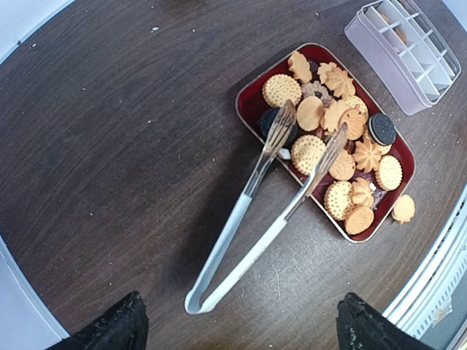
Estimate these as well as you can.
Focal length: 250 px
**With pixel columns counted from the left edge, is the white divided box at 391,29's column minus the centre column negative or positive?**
positive

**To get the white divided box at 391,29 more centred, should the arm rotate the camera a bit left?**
no

